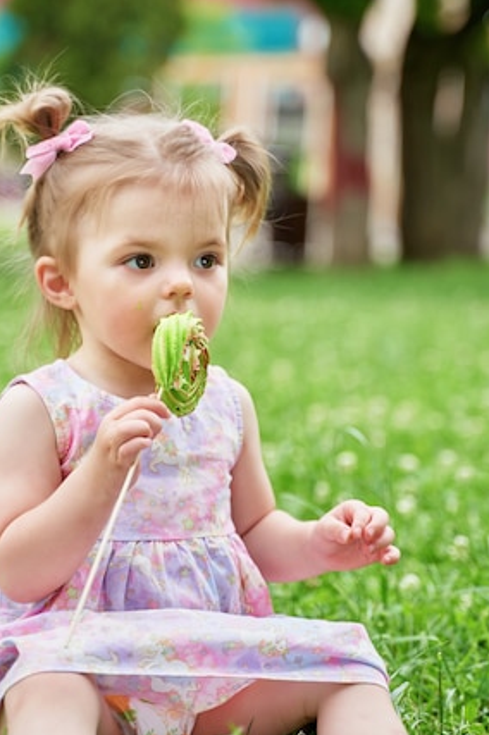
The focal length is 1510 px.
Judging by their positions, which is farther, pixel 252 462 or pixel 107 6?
pixel 107 6

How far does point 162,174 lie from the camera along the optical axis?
7.66 feet

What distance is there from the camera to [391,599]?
3.08 metres

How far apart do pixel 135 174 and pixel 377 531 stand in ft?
2.18

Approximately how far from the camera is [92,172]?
93.2 inches

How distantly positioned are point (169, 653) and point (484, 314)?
8797 mm

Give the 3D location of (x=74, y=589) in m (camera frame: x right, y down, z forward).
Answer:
(-0.25, 0.33, 2.24)

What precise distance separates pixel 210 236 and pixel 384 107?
28.3 meters

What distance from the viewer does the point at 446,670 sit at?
8.80 ft

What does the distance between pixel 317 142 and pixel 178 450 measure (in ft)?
88.3

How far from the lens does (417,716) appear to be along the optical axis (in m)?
2.42

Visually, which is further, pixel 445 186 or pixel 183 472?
pixel 445 186

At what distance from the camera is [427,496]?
13.4 ft

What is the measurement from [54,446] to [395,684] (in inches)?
29.4

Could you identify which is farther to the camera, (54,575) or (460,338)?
(460,338)

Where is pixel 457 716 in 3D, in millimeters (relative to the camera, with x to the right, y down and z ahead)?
(350, 576, 2490)

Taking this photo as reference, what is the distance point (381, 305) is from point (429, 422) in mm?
5743

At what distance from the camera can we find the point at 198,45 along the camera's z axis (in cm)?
3567

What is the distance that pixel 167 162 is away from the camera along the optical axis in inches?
92.7

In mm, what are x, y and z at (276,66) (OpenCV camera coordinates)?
(658, -6219, 31055)

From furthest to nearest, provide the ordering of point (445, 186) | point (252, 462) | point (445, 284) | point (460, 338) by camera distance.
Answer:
point (445, 186) > point (445, 284) > point (460, 338) > point (252, 462)

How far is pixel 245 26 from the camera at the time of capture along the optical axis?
39.2 metres

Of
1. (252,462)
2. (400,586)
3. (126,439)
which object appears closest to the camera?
(126,439)
